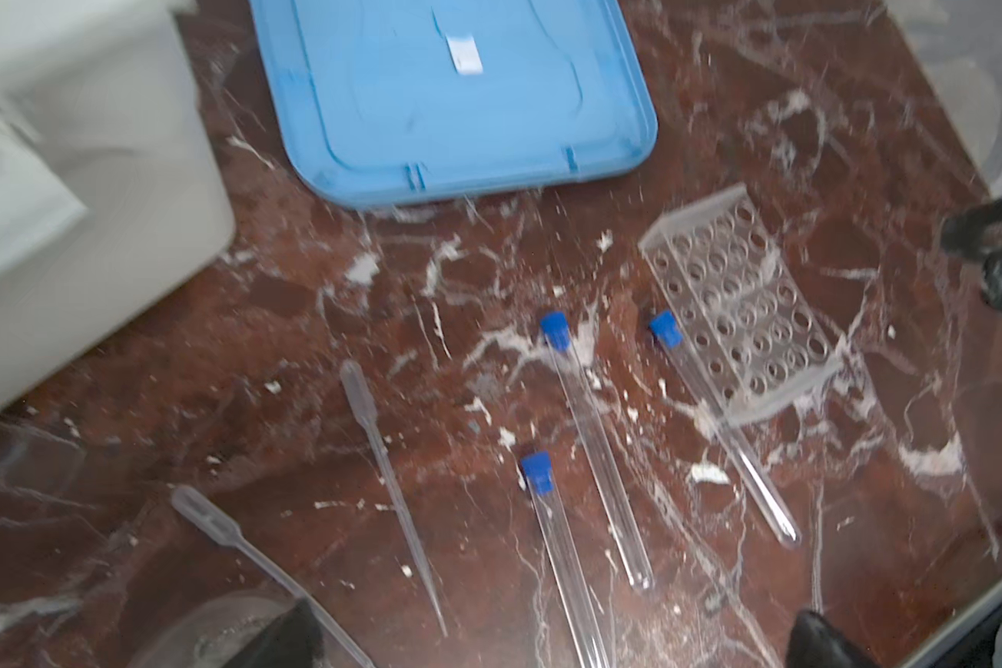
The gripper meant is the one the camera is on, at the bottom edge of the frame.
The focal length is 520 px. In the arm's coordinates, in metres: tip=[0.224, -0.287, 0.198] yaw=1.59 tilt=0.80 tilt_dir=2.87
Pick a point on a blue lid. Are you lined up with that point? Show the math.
Blue lid: at (446, 47)
Going straight down, the gripper lands at: (436, 563)
Gap right in the image ~ -0.011 m
Gap up in the image ~ 0.306 m
Image right, in the arm's axes = (cos(yaw), sin(yaw)) = (cos(1.59), sin(1.59)) = (-0.019, 1.000)
Image up, in the arm's axes = (-sin(yaw), cos(yaw)) = (-1.000, -0.019)
Move = gap right * image right + gap up * image up = -0.011 * (-0.019, 1.000) + 0.306 * (-1.000, -0.019) = (-0.306, -0.017) m
Goal = tip + move = (0.224, -0.287) + (-0.306, -0.017) = (-0.082, -0.304) m
Distance to move = sqrt((-0.306)**2 + (-0.017)**2) = 0.306 m
Lined up (within 0.02 m)? 0.306 >= 0.02, so no
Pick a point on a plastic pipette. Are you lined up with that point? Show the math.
Plastic pipette: at (200, 511)
Going straight down, the gripper lands at: (436, 563)
Gap right in the image ~ -0.114 m
Gap up in the image ~ 0.024 m
Image right, in the arm's axes = (cos(yaw), sin(yaw)) = (cos(1.59), sin(1.59)) = (-0.019, 1.000)
Image up, in the arm's axes = (-sin(yaw), cos(yaw)) = (-1.000, -0.019)
Move = gap right * image right + gap up * image up = -0.114 * (-0.019, 1.000) + 0.024 * (-1.000, -0.019) = (-0.022, -0.114) m
Goal = tip + move = (0.224, -0.287) + (-0.022, -0.114) = (0.202, -0.401) m
Distance to move = sqrt((-0.022)**2 + (-0.114)**2) = 0.116 m
Lined up (within 0.02 m)? 0.116 >= 0.02, so no
